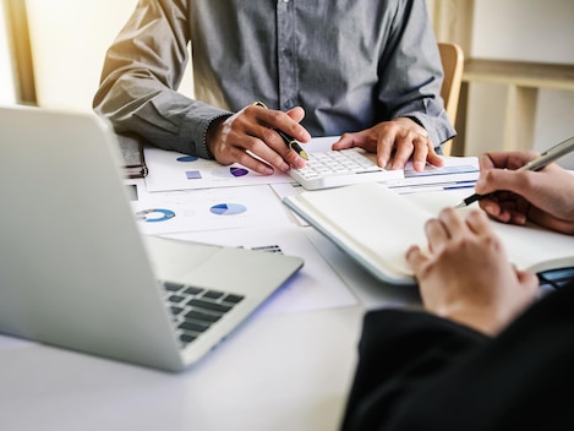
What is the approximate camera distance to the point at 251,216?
896 mm

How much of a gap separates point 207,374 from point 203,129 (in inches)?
26.7

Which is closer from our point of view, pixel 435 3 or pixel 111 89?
pixel 111 89

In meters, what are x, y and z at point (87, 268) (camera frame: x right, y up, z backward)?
(-0.15, -0.04, -0.52)

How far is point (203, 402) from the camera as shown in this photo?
51 cm

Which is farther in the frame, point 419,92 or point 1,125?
point 419,92

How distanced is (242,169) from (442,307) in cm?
61

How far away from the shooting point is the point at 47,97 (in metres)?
3.14

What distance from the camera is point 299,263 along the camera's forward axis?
713 mm

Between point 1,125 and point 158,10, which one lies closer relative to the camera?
point 1,125

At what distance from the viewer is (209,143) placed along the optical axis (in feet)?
3.84

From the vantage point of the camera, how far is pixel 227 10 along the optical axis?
147 centimetres

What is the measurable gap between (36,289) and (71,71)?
106 inches

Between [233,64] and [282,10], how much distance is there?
15 centimetres

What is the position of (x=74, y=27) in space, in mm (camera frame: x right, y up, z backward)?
(-898, 793, -2993)

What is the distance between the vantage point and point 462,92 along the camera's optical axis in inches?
104

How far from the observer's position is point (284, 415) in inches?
19.3

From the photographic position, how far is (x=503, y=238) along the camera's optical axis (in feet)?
2.45

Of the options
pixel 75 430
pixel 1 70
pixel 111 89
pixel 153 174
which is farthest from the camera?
pixel 1 70

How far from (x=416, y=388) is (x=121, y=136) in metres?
0.96

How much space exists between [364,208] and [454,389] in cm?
48

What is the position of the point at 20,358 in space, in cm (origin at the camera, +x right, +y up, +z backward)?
(-22, -12, -58)

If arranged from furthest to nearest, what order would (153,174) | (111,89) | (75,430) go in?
(111,89)
(153,174)
(75,430)
